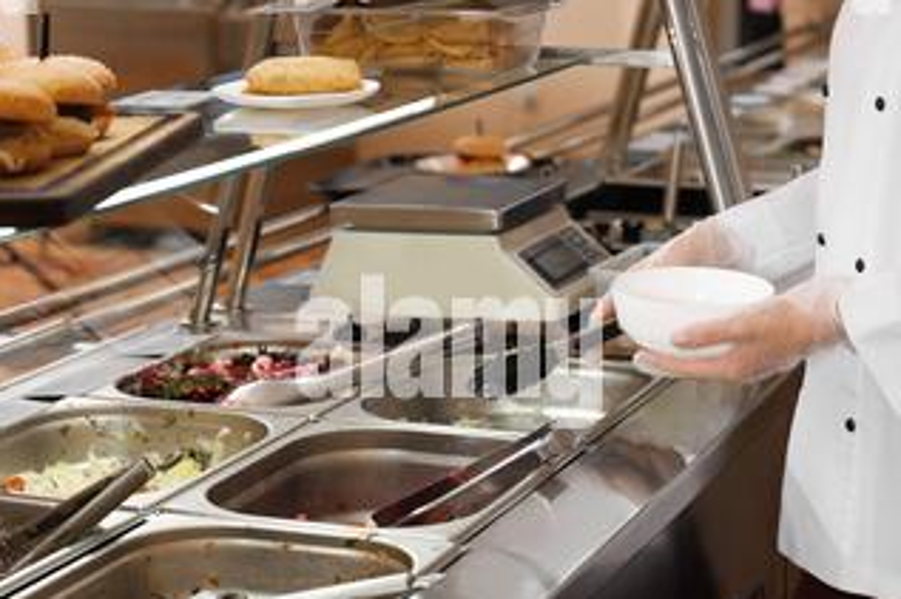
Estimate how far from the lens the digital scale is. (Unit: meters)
2.7 m

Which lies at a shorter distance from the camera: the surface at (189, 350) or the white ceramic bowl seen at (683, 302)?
the white ceramic bowl seen at (683, 302)

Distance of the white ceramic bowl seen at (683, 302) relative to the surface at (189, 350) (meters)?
0.6 m

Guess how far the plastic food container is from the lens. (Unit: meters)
2.5 m

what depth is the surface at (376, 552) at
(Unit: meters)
2.1 m

